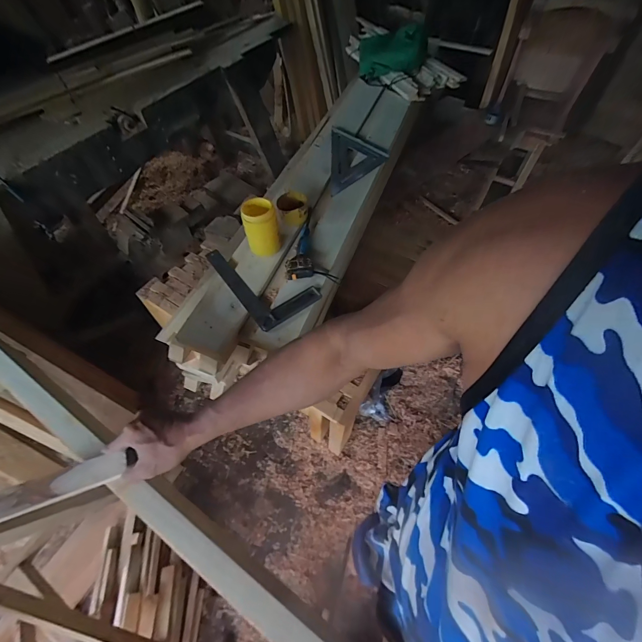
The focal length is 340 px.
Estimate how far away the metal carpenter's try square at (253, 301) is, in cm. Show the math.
Endpoints: (206, 257), (321, 298)
Actual span ≈ 34.7 cm
Span in pixels = sqrt((321 - 206)^2 + (298 - 257)^2) = 122 px
Distance = focal length * actual span / span in pixels = 340 * 34.7 / 122 = 96.7 cm
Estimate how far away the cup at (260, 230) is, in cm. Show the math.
Endpoints: (254, 197), (268, 257)
Actual span ≈ 17.8 cm
Span in pixels = sqrt((268 - 254)^2 + (257 - 197)^2) = 62 px
Distance = focal length * actual span / span in pixels = 340 * 17.8 / 62 = 97.6 cm
